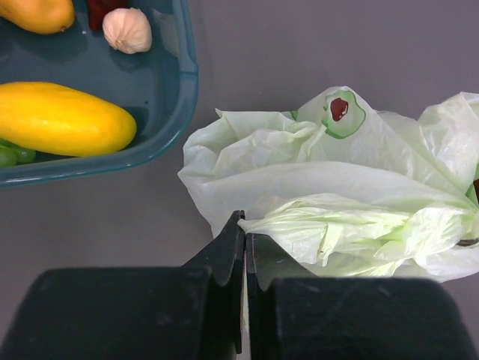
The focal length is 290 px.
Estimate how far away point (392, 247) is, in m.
0.162
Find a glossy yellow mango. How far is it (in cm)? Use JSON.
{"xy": [63, 118], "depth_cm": 24.4}
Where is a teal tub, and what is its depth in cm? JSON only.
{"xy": [185, 82], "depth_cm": 25.3}
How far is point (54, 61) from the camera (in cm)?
29.8
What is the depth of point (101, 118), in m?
0.260
